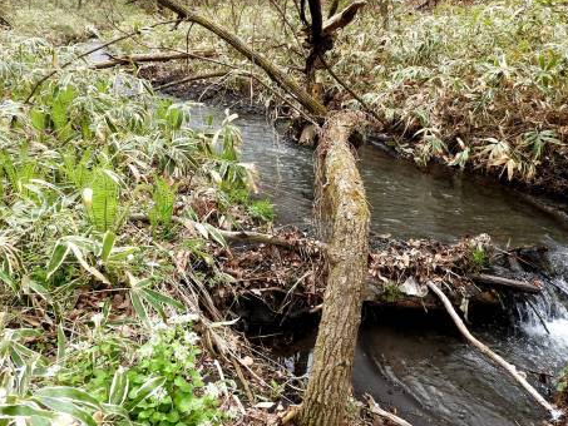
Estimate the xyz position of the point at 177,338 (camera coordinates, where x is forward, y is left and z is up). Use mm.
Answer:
(1849, 431, -505)

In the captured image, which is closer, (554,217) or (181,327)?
(181,327)

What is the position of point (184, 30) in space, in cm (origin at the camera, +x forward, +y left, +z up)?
(1249, 281, 517)

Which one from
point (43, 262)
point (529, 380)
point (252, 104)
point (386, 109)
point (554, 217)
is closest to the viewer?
point (43, 262)

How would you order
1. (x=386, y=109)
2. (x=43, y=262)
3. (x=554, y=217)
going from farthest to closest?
(x=386, y=109), (x=554, y=217), (x=43, y=262)

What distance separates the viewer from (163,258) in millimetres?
2612

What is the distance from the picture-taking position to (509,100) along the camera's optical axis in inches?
240

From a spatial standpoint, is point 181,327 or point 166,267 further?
point 166,267

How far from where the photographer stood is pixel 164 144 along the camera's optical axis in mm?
3479

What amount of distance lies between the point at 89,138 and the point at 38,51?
6.09 ft

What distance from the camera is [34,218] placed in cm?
222

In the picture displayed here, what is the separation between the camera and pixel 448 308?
3187 millimetres

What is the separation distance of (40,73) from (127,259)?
273cm

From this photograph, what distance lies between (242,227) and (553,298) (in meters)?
2.68

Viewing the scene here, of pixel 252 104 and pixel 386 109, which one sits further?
pixel 252 104

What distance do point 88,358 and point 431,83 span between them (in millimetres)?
6396

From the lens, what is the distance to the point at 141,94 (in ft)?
13.5

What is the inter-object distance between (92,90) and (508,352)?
3.98 metres

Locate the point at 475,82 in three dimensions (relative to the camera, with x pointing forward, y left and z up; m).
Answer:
(6.36, -2.68, 1.84)

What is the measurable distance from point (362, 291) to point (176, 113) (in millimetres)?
2499

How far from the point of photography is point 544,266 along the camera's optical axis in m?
4.24

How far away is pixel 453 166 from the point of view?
20.8 ft

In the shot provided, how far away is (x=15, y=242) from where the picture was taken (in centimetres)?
214
